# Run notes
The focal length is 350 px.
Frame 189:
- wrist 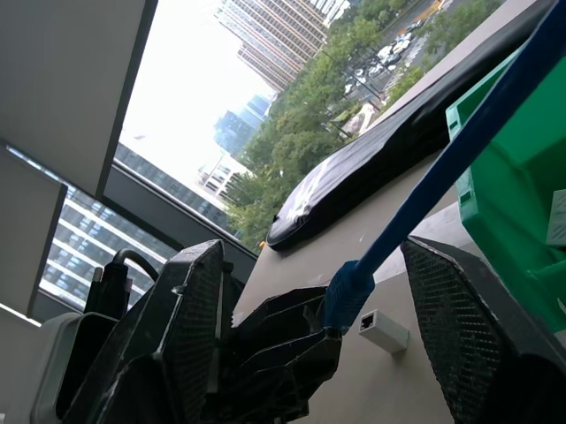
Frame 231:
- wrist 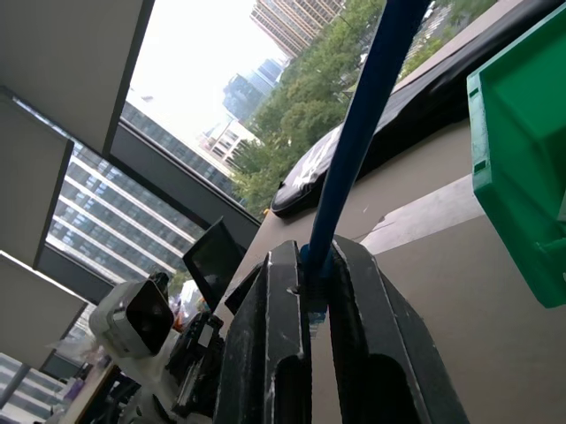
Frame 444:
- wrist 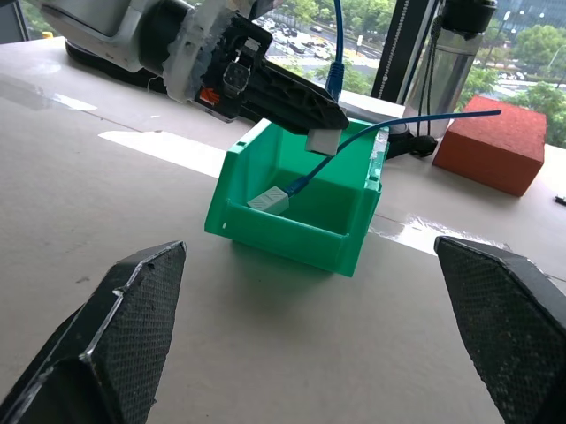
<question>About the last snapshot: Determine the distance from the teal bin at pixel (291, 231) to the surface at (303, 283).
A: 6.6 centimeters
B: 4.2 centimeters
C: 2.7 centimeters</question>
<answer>B</answer>
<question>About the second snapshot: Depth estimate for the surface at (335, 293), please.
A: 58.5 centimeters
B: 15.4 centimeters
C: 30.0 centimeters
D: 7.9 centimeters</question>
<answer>D</answer>
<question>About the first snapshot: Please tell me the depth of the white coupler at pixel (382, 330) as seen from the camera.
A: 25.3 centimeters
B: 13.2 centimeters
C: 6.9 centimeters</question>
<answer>A</answer>
